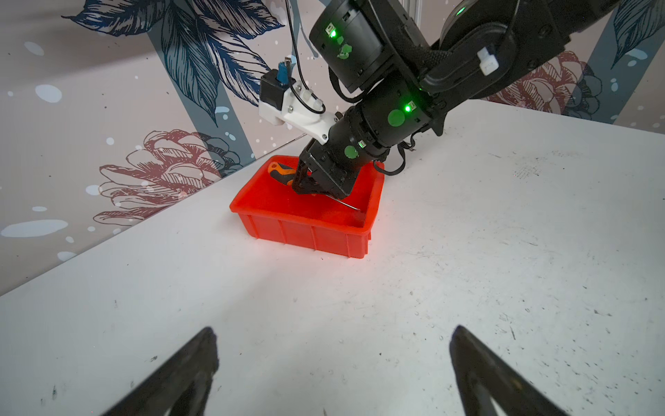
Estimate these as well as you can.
the screwdriver at [279, 172] distance from fingertips:
27.5 centimeters
